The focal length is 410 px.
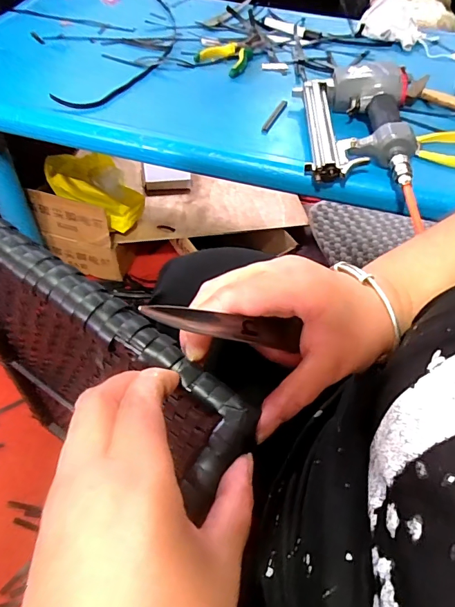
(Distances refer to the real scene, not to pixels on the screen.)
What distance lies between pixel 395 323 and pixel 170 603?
179mm

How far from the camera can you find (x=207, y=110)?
0.646 metres

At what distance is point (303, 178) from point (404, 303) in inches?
13.93

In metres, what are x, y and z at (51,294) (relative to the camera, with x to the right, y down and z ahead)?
(-0.101, -0.005, 0.234)

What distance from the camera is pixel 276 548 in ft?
1.120

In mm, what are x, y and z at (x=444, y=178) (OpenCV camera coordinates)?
(299, -172, 560)

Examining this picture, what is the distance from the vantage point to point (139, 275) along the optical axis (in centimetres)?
106.4

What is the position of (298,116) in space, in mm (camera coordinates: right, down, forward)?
(113, -297, 647)

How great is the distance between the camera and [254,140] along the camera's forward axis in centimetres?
59.4

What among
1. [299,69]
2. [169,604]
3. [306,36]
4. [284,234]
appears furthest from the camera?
[284,234]

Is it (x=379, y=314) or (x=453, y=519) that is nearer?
(x=453, y=519)

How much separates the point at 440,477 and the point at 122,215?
0.881 metres

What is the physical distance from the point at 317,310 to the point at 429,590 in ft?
0.411

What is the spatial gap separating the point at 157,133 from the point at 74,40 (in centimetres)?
36.8

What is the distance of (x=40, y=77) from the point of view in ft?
2.204

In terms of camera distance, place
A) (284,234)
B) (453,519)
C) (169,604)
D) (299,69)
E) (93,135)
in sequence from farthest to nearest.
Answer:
(284,234) → (299,69) → (93,135) → (453,519) → (169,604)

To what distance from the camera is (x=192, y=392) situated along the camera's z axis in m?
0.219

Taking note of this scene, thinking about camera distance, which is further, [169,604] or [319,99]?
[319,99]

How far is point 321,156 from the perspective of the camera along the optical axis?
518 mm

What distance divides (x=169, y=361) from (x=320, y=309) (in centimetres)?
8.7

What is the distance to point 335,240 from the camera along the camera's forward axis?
1.001 meters

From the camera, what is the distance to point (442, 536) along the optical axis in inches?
5.89

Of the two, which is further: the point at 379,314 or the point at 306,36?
the point at 306,36
